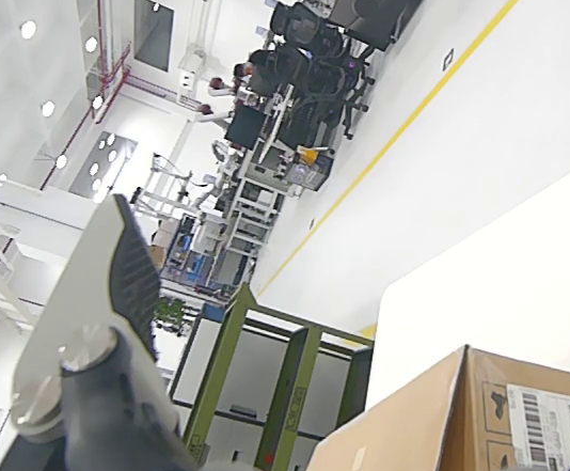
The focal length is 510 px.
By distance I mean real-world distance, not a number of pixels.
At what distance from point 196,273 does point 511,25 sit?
4366 mm

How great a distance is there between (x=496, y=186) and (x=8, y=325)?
615.4 centimetres

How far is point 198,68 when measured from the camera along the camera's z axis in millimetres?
5738

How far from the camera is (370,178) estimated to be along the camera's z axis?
3.577 meters

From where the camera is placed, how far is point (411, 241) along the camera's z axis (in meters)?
2.557

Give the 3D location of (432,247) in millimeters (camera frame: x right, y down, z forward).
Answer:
(655, 56, 2310)

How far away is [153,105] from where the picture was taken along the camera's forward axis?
6.071 metres

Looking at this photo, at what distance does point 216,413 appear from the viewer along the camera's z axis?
2162 mm

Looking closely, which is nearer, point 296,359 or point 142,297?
point 142,297

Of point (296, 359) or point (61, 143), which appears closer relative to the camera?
point (296, 359)

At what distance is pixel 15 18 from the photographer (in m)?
4.792

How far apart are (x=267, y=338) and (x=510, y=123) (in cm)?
136.3

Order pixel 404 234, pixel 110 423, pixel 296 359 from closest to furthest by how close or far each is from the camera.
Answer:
1. pixel 110 423
2. pixel 296 359
3. pixel 404 234

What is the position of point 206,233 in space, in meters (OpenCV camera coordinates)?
(-0.849, -0.048, 5.746)

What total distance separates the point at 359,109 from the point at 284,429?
113.08 inches

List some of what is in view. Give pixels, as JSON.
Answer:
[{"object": "white label", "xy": [549, 423]}]

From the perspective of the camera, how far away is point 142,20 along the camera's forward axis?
5910 millimetres

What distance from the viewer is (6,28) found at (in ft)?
15.548
